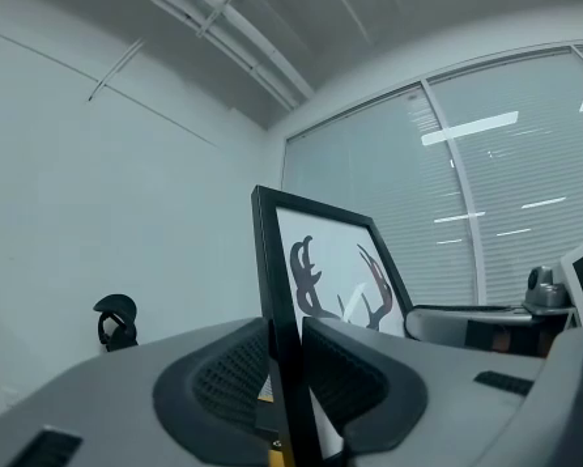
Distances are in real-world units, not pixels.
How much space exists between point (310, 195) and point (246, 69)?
1182 mm

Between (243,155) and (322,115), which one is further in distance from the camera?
(243,155)

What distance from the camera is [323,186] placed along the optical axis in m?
1.26

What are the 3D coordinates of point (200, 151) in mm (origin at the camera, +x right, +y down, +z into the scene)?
(-678, -609, 1318)

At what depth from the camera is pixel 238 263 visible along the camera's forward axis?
1460 mm

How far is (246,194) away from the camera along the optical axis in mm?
1597

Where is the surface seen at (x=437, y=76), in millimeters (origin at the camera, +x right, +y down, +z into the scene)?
(912, -960, 845)

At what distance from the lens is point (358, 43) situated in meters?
1.35

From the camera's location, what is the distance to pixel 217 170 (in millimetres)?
1418

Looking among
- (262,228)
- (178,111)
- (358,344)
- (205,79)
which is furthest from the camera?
(205,79)

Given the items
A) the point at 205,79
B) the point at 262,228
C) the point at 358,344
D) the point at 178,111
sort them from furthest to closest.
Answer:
the point at 205,79
the point at 178,111
the point at 262,228
the point at 358,344

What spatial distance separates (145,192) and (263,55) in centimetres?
135.3

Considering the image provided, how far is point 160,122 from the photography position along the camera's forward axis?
42.47 inches

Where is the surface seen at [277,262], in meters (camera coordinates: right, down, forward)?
(-0.009, 0.018, 0.126)

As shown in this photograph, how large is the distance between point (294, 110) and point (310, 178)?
2.777 feet

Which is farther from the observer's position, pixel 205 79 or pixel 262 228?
pixel 205 79

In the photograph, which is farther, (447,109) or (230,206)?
(230,206)

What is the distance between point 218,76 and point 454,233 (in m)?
2.15

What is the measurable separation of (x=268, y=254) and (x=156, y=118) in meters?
1.52

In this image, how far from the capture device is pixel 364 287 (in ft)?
0.49

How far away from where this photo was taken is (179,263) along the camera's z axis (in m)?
1.15

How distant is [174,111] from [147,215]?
78.6 centimetres

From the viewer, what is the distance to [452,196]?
750mm
